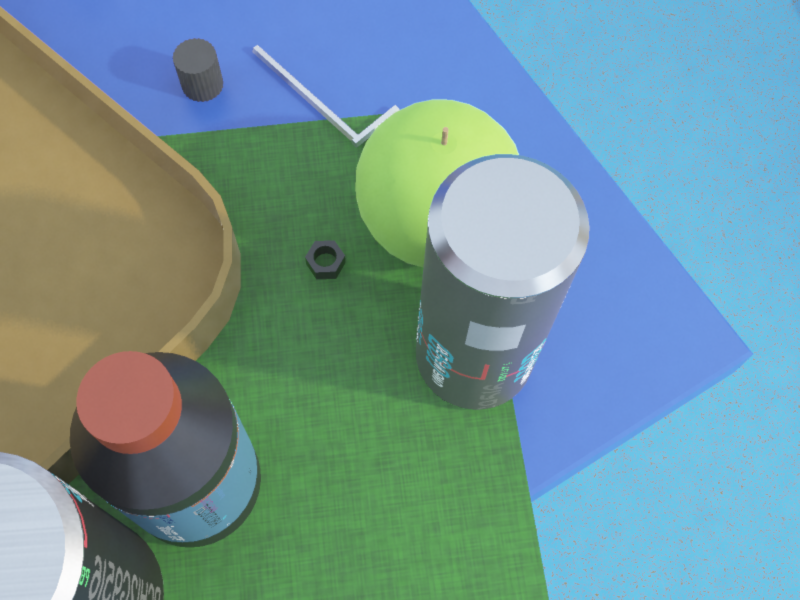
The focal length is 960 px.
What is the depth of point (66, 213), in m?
0.455
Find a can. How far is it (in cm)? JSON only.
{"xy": [495, 276], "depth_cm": 30.2}
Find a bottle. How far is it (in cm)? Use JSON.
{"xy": [165, 447], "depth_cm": 30.9}
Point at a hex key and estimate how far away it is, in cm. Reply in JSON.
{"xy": [319, 104], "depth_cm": 48.0}
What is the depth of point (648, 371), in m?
0.433
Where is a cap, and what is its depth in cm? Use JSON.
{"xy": [198, 69], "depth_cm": 46.4}
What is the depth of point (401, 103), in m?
0.487
